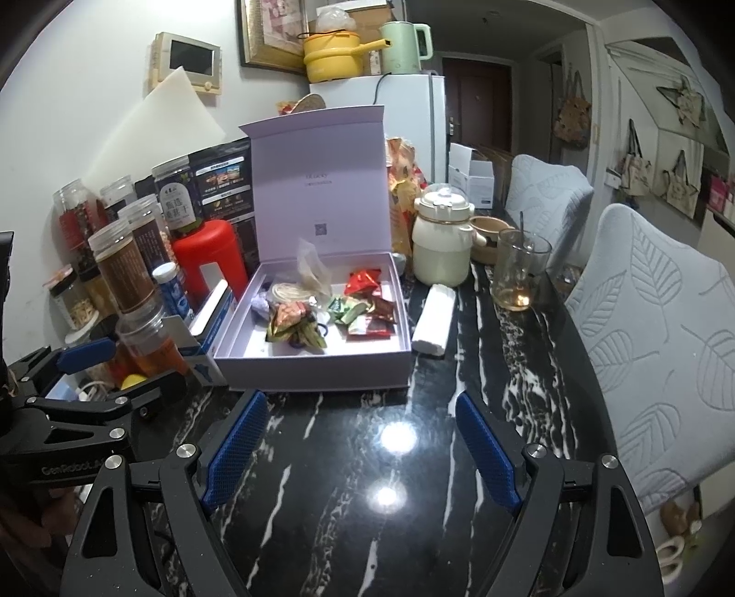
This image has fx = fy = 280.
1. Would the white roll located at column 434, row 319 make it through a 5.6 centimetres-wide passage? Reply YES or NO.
YES
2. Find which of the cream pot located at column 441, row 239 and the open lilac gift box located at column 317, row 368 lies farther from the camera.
The cream pot
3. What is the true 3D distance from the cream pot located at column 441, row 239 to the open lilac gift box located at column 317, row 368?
25.4 centimetres
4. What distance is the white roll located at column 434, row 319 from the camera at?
36.9 centimetres
